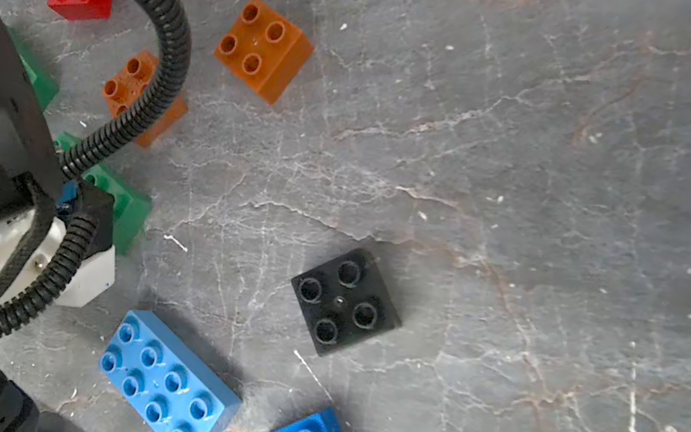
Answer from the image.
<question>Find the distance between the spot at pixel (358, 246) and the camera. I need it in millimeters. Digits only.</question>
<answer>253</answer>
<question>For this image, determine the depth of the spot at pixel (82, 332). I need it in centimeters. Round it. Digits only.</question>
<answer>28</answer>
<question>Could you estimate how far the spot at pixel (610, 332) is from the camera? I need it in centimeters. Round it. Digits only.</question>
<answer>23</answer>
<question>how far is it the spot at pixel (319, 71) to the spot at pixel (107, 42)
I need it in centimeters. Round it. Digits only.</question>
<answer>13</answer>
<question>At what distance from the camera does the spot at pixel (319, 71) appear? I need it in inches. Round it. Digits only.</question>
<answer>11</answer>
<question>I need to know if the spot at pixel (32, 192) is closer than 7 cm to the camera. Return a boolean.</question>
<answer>false</answer>
